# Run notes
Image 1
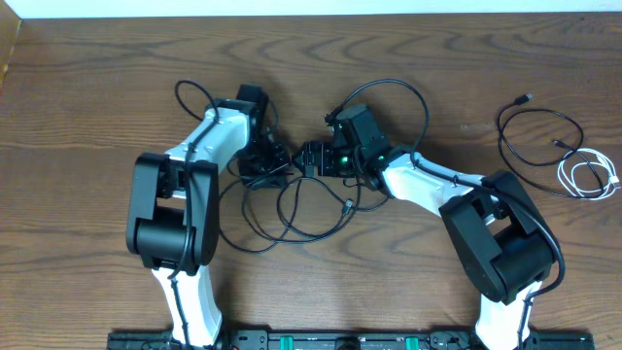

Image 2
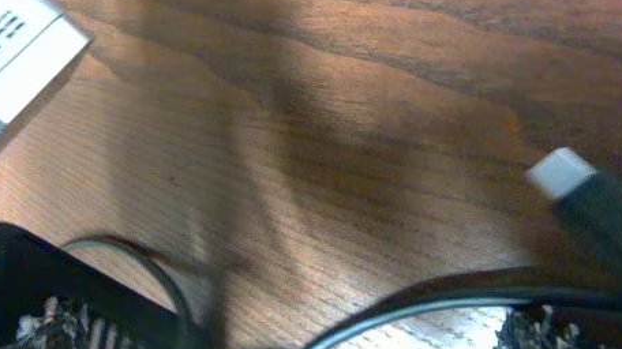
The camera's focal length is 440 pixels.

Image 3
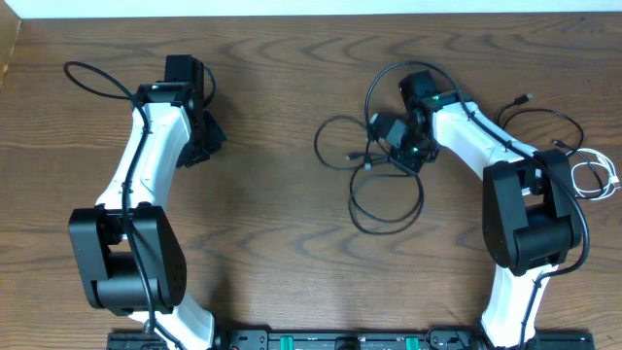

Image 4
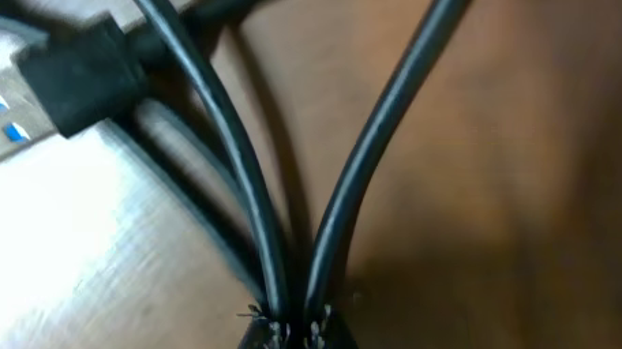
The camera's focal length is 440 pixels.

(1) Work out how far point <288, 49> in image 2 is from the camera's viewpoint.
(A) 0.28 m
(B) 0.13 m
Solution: B
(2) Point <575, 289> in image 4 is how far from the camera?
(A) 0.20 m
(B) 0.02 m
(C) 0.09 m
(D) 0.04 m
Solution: C
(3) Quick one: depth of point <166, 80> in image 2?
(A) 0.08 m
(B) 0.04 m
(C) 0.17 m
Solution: C
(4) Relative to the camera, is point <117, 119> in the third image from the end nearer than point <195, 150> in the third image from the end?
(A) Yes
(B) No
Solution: B
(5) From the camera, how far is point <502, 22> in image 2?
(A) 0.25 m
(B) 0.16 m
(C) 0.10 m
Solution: C
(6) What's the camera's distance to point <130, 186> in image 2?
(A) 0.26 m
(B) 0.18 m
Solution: B
